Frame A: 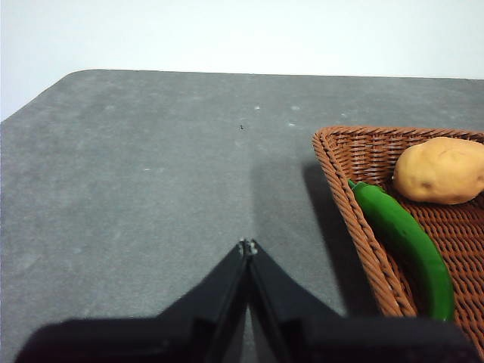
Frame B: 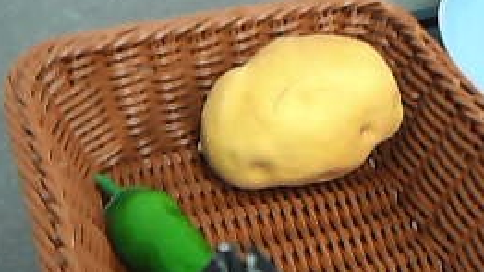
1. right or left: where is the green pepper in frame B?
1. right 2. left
2.
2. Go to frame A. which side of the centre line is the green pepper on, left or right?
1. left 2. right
2.
